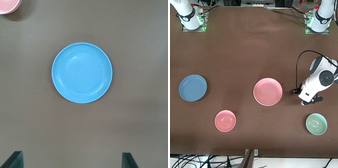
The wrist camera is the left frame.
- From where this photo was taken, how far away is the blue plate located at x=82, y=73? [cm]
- The depth is 56.7 cm.
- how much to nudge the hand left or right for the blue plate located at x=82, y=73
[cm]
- Close to 0.4 cm right.
